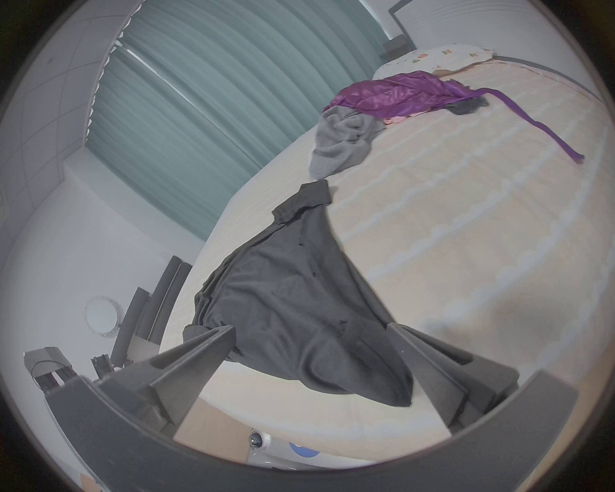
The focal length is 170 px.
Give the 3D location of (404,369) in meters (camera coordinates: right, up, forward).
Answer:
(0.081, -0.103, 0.107)

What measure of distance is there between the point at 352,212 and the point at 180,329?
0.726 metres

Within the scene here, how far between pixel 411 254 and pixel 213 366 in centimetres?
19.5

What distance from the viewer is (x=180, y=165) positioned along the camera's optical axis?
1507 mm

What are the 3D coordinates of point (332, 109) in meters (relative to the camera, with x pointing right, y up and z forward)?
(0.064, 0.339, 0.335)

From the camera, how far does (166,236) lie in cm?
195.8

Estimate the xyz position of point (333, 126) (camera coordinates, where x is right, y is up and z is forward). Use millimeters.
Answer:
(62, 281, 335)

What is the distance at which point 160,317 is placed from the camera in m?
1.542

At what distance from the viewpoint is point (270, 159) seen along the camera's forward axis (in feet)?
5.071

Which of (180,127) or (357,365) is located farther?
(180,127)

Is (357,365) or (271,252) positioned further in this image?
(271,252)

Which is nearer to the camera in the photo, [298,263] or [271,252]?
[298,263]

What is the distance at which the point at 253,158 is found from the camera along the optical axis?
152.9 cm

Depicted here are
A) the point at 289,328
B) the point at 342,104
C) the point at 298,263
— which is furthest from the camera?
the point at 342,104

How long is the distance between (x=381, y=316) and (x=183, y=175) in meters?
2.321

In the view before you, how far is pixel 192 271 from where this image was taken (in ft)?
2.909

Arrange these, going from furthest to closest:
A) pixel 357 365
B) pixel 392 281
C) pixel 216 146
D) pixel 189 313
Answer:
pixel 216 146 > pixel 189 313 > pixel 392 281 > pixel 357 365

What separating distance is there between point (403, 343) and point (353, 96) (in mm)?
513

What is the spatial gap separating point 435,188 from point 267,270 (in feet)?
1.011

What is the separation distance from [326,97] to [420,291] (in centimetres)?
163.2

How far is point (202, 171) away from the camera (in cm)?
159.5

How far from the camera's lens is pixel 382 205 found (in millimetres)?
228

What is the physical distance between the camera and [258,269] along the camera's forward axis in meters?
0.344
